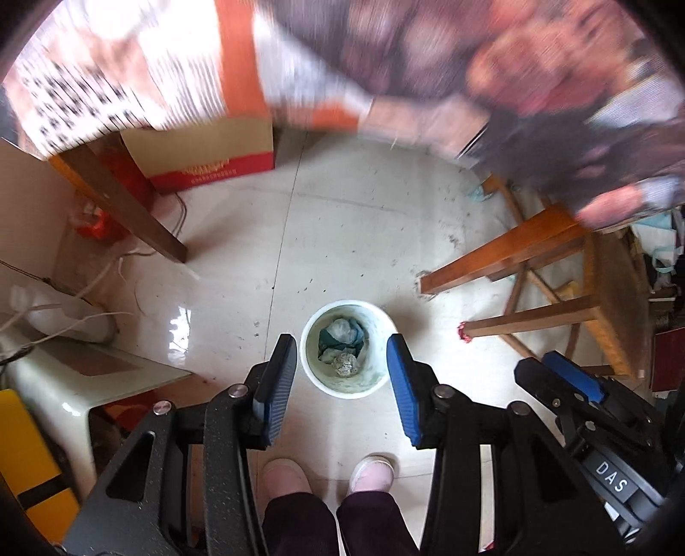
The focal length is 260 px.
Straight-line distance, the white bin at <309, 364> to the crumpled foil ball at <346, 366>: 0.146 m.
The point at <181, 249> sits 0.566 m from the camera.
The 3D distance between the orange wooden leg at <497, 257> and the teal scrap at <343, 336> comes to 0.371 m.
Measured point to point, the point at <328, 251> and the point at <181, 249> are 0.381 m apart.
The depth at the orange wooden leg at <497, 257> is 0.394 m.
Of the pair the crumpled foil ball at <346, 366> and the point at <360, 103>, the one farther out is the crumpled foil ball at <346, 366>.
